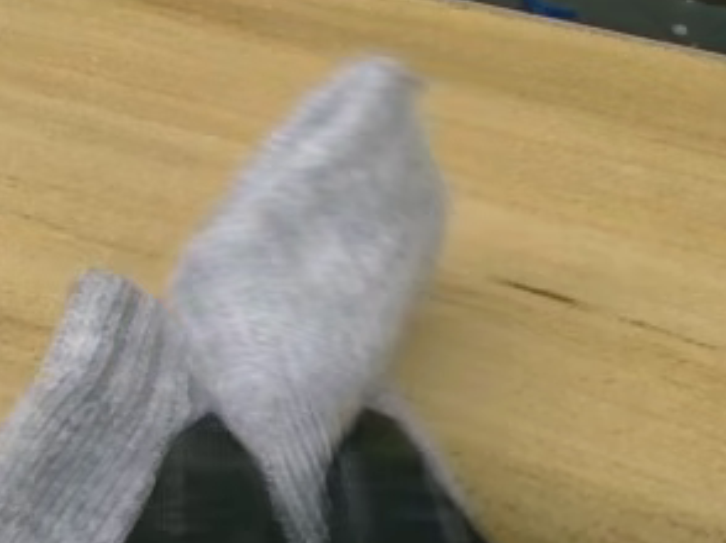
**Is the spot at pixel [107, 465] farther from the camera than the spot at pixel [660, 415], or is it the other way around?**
the spot at pixel [660, 415]

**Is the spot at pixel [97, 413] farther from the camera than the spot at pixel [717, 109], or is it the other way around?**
the spot at pixel [717, 109]

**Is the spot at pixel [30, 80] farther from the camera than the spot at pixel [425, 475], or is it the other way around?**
the spot at pixel [30, 80]

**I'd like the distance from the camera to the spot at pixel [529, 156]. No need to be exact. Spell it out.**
sixteen centimetres

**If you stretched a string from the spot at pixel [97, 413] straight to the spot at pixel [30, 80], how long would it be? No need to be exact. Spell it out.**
eight centimetres

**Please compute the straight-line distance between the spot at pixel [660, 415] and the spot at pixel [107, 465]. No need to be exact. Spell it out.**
eight centimetres

